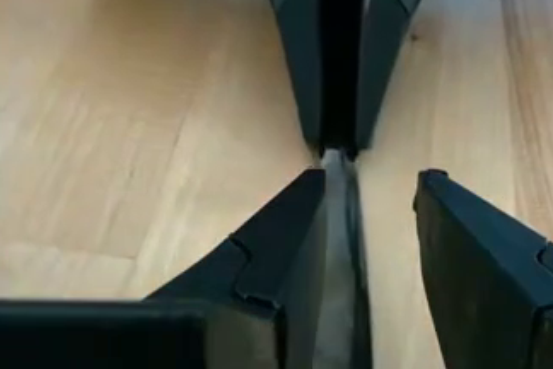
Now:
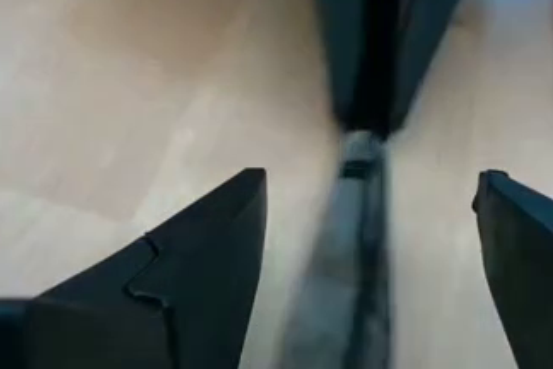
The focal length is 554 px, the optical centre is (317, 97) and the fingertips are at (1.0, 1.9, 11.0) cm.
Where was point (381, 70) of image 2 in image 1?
[345, 96]
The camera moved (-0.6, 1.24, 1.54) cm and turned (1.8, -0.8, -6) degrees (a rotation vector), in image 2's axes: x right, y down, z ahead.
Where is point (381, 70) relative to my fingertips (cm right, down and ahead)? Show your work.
In image 1: (345, 96)
Lens distortion: small
Corrected for the turn = (345, 96) rotated by (-1.8, 0.8, 6) degrees = (352, 117)
Shift in y = 117 - 70 = 47 px
Pixels from centre = 117 - 97 = 20 px
Depth = (focal length * move down - pixels from centre * move ahead) / shift = (554 * 1.24 - 20 * 1.54) / 47 = (686.96 - 30.8) / 47 = 656.16 / 47 = 14.0 cm
Right of the camera = (x - centre x) * depth / focal length = (381 - 317) * 14.0 / 554 = 1.6 cm
Down from the camera = (y - centre y) * depth / focal length = (70 - 97) * 14.0 / 554 = -0.7 cm
From the fingertips = (right, down, depth) - fingertips = (1.6, -0.7, 14.0) - (1.0, 1.9, 11.0) = (0.6, -2.6, 3.0) cm
Between the fingers? no
